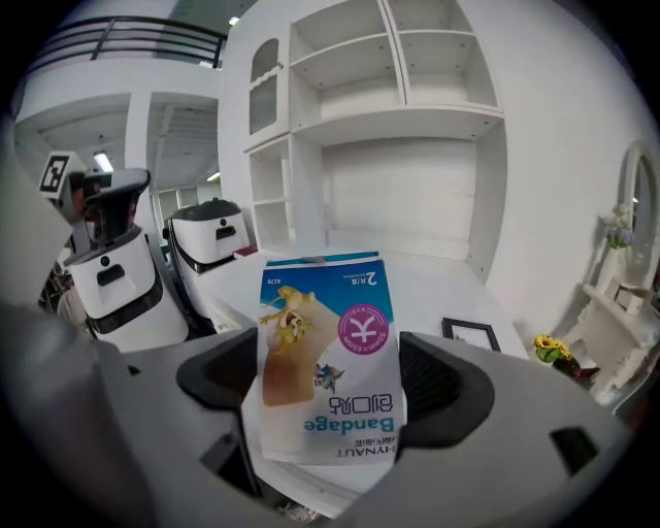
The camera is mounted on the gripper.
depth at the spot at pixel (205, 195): 513 cm
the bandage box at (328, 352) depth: 7 cm
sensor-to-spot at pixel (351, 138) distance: 57 cm
